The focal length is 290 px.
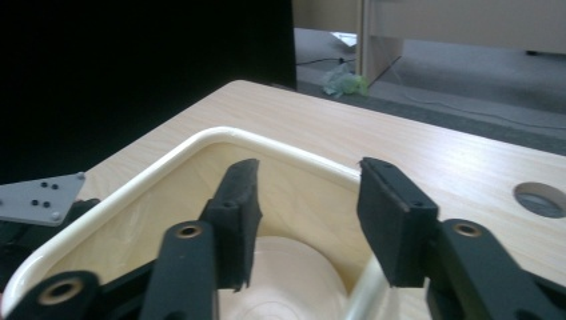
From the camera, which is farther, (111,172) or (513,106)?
(513,106)

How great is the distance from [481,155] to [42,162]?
97.2 cm

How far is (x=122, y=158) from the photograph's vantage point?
18.41 inches

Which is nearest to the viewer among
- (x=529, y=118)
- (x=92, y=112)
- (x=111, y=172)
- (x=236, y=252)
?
(x=236, y=252)

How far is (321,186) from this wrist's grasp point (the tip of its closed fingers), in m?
0.078

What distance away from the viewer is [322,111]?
486 millimetres

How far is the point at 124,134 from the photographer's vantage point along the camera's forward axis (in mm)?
917

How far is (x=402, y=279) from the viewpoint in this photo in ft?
0.248

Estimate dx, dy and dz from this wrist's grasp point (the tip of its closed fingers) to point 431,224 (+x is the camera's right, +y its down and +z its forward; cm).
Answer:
(2.8, 0.9, -4.1)

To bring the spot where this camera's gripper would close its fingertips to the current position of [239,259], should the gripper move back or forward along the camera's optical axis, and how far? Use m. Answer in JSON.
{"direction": "back", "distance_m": 0.038}

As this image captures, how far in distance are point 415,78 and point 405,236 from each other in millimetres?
2006

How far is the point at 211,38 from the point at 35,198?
0.985m

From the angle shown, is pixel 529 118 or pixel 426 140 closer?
pixel 426 140

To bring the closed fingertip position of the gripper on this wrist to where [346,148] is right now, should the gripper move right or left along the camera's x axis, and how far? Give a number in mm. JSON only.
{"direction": "right", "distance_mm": 80}

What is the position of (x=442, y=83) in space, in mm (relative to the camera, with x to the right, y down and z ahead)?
(964, -461, 1738)

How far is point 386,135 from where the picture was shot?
0.417m

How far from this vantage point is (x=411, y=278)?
76 millimetres

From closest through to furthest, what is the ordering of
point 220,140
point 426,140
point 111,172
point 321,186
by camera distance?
1. point 321,186
2. point 220,140
3. point 426,140
4. point 111,172

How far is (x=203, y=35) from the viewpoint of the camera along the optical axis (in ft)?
3.443

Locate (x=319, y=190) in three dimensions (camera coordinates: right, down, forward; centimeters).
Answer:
(2.4, 2.0, 19.1)

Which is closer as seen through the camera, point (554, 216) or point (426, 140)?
point (554, 216)

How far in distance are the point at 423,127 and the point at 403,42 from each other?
2.157 metres

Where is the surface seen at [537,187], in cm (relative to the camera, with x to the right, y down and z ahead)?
(28.2, 3.1, 31.8)

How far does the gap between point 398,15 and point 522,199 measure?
1423 millimetres

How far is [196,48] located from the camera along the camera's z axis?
1043 mm

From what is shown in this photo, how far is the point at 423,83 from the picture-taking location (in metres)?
1.769

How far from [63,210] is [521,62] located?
2.379 meters
